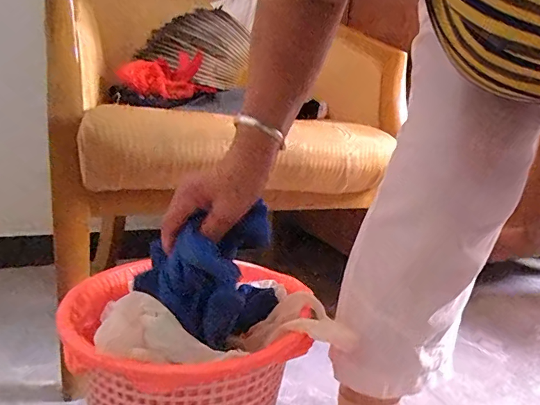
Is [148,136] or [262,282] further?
[148,136]

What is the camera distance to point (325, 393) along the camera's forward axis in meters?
0.671

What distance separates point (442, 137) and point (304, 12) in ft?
0.603

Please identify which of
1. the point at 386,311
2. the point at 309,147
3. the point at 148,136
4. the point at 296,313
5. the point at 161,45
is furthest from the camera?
the point at 161,45

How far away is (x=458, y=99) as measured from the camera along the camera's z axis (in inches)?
13.81

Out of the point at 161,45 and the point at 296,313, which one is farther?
the point at 161,45

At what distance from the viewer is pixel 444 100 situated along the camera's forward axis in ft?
1.193

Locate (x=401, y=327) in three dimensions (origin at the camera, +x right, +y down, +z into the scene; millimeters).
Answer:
(130, 123, 404)

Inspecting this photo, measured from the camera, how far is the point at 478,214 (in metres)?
0.364

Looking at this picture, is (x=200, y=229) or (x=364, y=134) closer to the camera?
(x=200, y=229)

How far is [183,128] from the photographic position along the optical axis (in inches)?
23.78

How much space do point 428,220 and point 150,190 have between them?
1.226 feet

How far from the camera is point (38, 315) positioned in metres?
0.811

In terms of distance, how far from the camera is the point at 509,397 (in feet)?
2.365

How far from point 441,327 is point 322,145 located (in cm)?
34.5

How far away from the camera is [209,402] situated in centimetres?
36.3

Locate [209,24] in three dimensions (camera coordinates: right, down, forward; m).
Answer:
(-0.147, -0.438, 1.015)

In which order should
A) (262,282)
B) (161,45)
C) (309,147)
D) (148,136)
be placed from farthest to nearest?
(161,45) > (309,147) > (148,136) > (262,282)

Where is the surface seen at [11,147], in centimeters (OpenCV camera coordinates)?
(-76.5, -16.5, 124.9)

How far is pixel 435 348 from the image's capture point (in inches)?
17.42

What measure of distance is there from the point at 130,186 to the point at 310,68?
29.1 centimetres

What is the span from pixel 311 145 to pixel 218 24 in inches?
21.31

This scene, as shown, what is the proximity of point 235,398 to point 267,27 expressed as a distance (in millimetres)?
354
